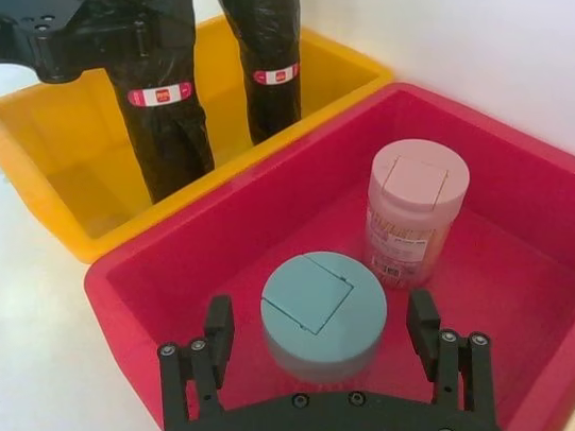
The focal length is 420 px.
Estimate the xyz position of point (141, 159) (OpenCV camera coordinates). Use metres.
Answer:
(-0.092, -0.035, 0.266)

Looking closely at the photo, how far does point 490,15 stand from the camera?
23.6cm

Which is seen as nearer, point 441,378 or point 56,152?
point 441,378

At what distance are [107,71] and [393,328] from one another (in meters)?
0.21

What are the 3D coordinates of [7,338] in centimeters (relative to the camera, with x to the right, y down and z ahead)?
(-16.7, 7.3, 25.5)

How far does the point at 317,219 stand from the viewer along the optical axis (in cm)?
29.1

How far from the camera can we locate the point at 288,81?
0.29m

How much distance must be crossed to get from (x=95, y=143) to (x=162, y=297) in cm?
17.8

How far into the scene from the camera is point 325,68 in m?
0.33

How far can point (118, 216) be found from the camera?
0.31 m

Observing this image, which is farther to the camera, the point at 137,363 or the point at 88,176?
the point at 88,176

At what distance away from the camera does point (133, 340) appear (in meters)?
0.17

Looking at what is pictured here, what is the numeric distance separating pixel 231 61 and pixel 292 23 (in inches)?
5.27

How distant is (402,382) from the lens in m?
0.22

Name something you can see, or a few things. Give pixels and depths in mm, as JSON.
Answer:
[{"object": "teal-lidded jar", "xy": [318, 302], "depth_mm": 160}]

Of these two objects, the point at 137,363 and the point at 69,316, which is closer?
the point at 137,363

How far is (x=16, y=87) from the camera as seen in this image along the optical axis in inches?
15.94

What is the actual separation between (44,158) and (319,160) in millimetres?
215
